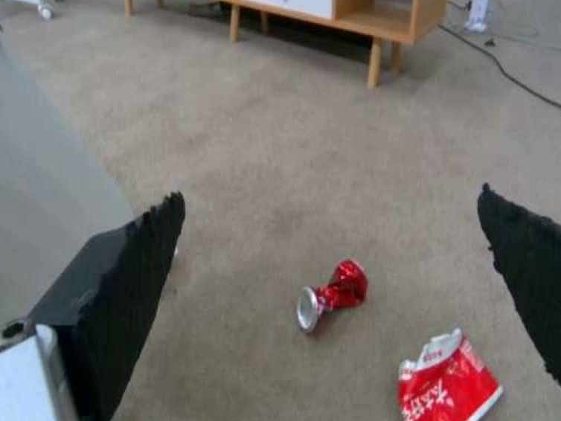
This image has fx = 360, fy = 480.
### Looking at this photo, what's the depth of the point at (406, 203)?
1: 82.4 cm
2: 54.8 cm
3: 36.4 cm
1

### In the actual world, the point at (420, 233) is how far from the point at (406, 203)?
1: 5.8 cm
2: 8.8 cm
2

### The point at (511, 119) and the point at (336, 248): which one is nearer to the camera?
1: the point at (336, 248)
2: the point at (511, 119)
1

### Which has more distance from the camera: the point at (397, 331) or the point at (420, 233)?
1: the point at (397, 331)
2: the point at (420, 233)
2

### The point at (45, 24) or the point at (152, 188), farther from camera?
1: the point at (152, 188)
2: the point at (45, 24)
2

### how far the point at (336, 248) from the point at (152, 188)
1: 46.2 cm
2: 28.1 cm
1

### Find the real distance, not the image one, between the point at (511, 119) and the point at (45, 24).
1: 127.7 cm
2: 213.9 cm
2

